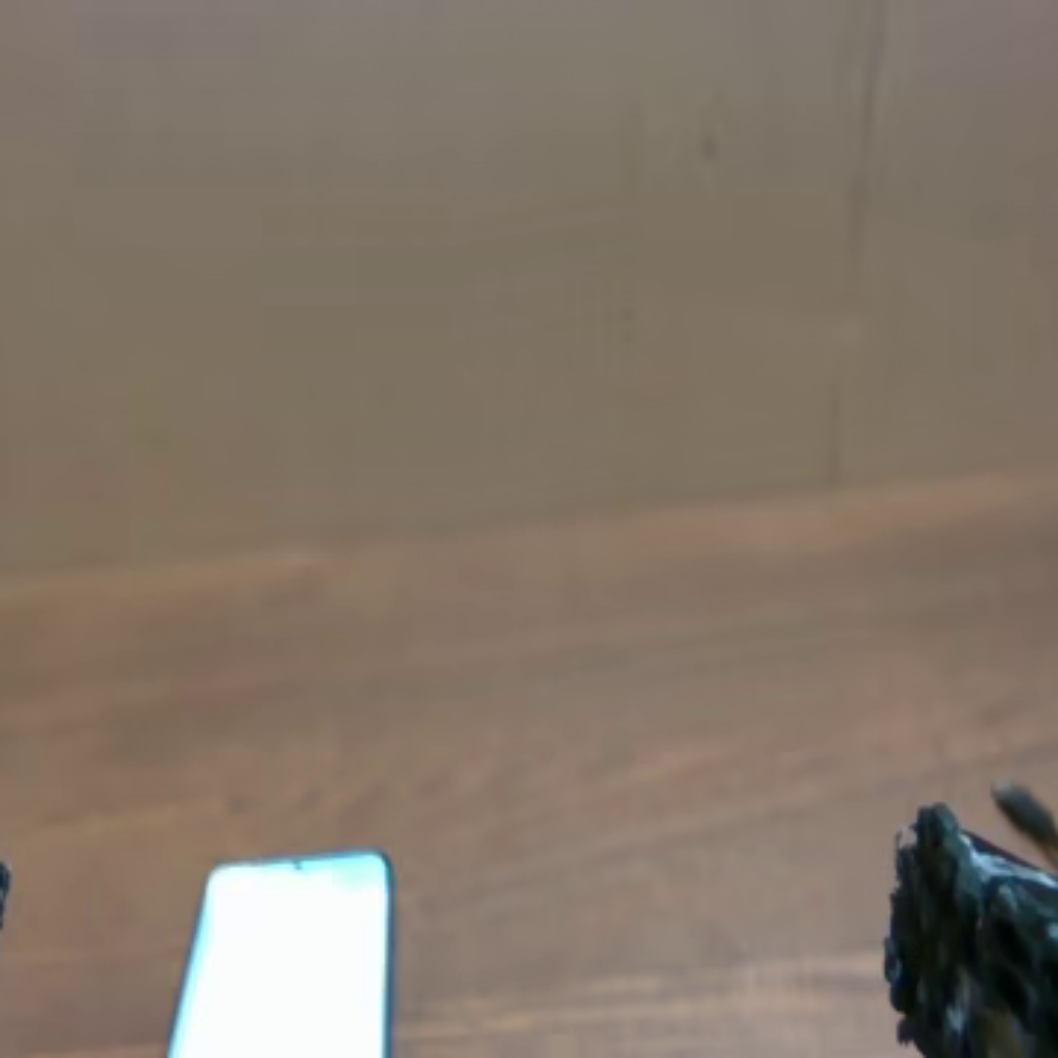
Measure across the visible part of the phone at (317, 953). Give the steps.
Actual span ≈ 7.5 cm
Endpoints: (192, 953), (389, 953)
Apparent span = 389 − 192 = 197 px
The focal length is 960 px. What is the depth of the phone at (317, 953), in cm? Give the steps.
Distance = focal length × actual span / apparent span = 960 × 7.5 / 197 = 36.5 cm
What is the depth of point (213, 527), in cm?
65.9
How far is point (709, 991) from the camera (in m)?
0.33
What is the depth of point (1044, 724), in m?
0.44
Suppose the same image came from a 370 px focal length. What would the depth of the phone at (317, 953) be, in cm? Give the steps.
Distance = focal length × actual span / apparent span = 370 × 7.5 / 197 = 14.1 cm
